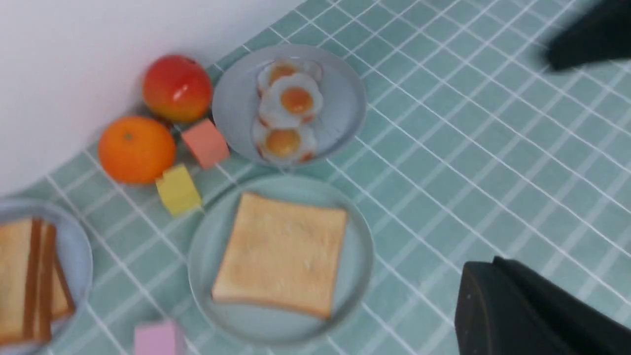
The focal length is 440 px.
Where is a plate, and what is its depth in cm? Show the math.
Position in the image: (266, 327)
Edge pixels: (191, 247), (370, 274)
Apparent size = sqrt((370 - 191)^2 + (274 - 247)^2) = 181 px
Physical size: about 18.7 cm
Distance from the camera = focal length * physical size / apparent size = 440 * 18.7 / 181 = 45.5 cm
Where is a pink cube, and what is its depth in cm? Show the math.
Position in the image: (158, 337)
Edge pixels: (134, 337), (184, 337)
Apparent size = 184 - 134 = 50 px
Physical size: about 4.4 cm
Distance from the camera = focal length * physical size / apparent size = 440 * 4.4 / 50 = 38.7 cm
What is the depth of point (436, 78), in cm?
61.9
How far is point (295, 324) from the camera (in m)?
0.433
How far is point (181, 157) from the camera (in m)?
0.523
